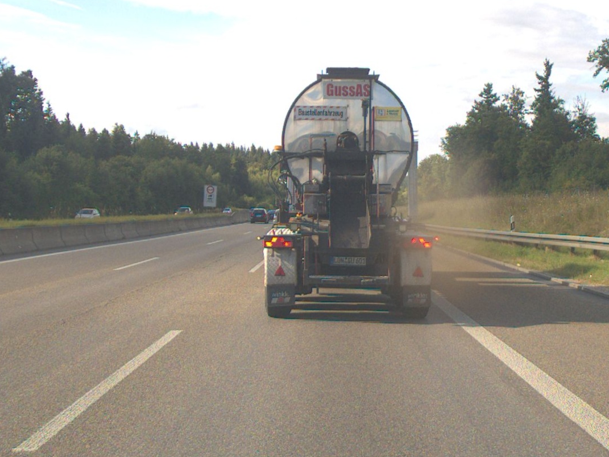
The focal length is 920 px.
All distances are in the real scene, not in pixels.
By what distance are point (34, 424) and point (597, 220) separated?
32.2m

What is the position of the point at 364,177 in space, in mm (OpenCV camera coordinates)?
(886, -708, 13452)

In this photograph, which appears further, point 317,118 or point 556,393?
point 317,118

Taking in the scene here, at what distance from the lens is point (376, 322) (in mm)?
12751

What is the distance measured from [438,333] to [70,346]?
4.49m

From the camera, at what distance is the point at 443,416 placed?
6.95 metres

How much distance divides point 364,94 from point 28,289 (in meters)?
7.86

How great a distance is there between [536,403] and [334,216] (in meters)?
6.29

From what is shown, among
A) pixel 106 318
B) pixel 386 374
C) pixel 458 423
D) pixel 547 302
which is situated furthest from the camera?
pixel 547 302

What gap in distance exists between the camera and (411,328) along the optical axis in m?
12.4

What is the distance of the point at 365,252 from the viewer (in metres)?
13.0

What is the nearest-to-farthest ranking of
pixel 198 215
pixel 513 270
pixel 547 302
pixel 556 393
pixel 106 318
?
pixel 556 393 → pixel 106 318 → pixel 547 302 → pixel 513 270 → pixel 198 215

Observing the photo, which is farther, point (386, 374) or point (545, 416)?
point (386, 374)

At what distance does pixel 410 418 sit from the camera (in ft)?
22.5

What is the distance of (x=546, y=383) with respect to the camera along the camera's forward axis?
8.26 meters

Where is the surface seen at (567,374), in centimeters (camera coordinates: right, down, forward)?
(252, 134, 875)

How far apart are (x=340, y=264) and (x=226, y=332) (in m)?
2.13

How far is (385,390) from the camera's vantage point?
25.7 ft

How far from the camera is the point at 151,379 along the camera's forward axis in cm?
834

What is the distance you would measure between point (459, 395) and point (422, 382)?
581 millimetres

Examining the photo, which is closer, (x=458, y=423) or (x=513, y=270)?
(x=458, y=423)

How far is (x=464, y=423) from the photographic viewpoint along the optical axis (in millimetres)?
6861

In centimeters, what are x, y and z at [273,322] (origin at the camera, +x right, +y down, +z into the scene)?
(-42, 125, 1292)
